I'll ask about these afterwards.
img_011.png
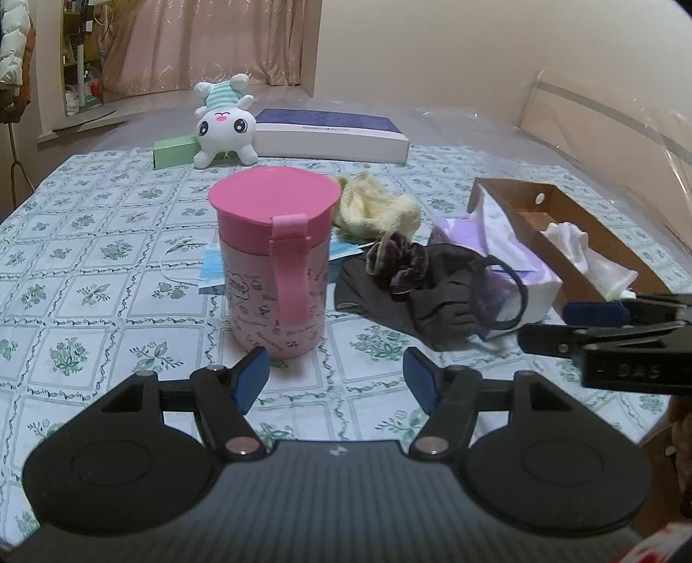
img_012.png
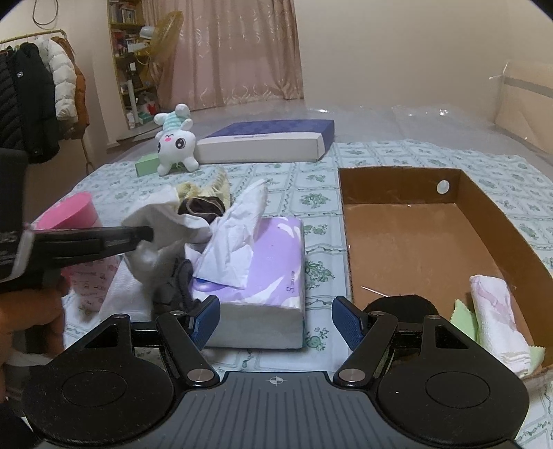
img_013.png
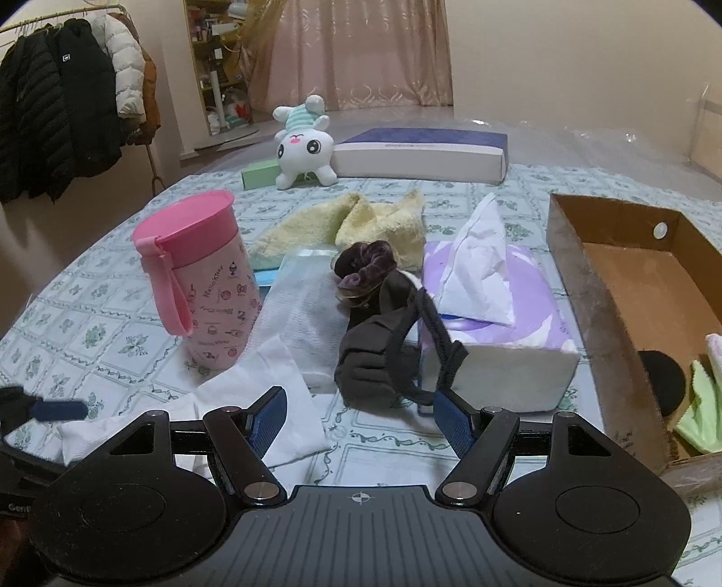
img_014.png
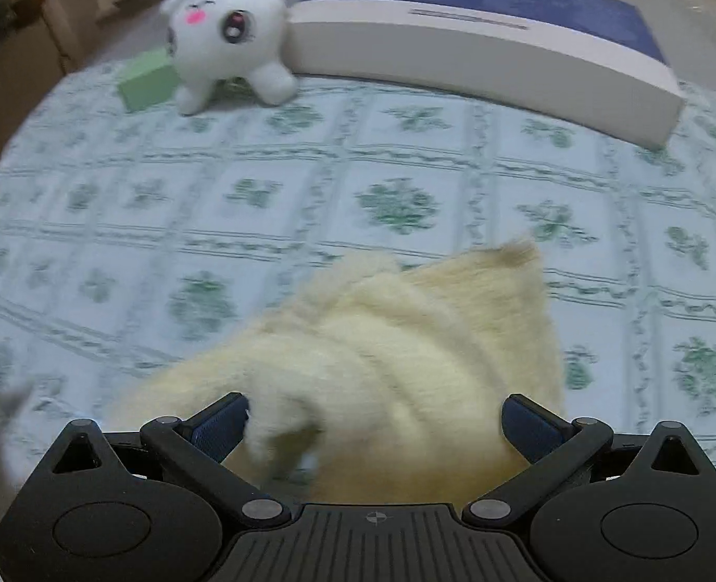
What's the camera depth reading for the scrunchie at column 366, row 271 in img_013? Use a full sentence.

The scene depth at the scrunchie at column 366, row 271 in img_013 is 27.2 cm.

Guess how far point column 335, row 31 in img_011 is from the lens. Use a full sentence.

The depth of point column 335, row 31 in img_011 is 112.1 cm.

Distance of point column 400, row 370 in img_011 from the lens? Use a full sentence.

The distance between the lens and point column 400, row 370 in img_011 is 26.2 cm.

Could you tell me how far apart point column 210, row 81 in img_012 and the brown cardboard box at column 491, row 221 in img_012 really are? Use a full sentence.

The straight-line distance between point column 210, row 81 in img_012 and the brown cardboard box at column 491, row 221 in img_012 is 227.2 cm.

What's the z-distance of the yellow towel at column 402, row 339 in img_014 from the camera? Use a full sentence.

Seen from the camera, the yellow towel at column 402, row 339 in img_014 lies at a depth of 14.6 cm.

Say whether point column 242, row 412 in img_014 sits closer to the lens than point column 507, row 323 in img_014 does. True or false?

true

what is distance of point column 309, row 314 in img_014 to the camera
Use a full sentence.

From the lens, point column 309, row 314 in img_014 is about 16.7 cm away.

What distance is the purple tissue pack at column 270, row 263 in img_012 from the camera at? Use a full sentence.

The picture puts the purple tissue pack at column 270, row 263 in img_012 at a depth of 21.2 cm.

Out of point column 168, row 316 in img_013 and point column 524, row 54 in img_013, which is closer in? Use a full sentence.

Checking point column 168, row 316 in img_013 against point column 524, row 54 in img_013, the one with less depth is point column 168, row 316 in img_013.

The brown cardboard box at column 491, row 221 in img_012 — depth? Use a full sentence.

The camera sees the brown cardboard box at column 491, row 221 in img_012 at a depth of 25.4 cm.

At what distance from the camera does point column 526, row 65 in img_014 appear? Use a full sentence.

Point column 526, row 65 in img_014 lies at roughly 23.4 cm from the camera.

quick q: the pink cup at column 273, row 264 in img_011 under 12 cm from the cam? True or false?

false

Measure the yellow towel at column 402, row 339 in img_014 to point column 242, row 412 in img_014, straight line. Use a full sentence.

Between the yellow towel at column 402, row 339 in img_014 and point column 242, row 412 in img_014, the distance is 6.5 cm.

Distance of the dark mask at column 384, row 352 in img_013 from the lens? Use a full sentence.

Along the camera's viewing axis, the dark mask at column 384, row 352 in img_013 is 21.2 cm out.

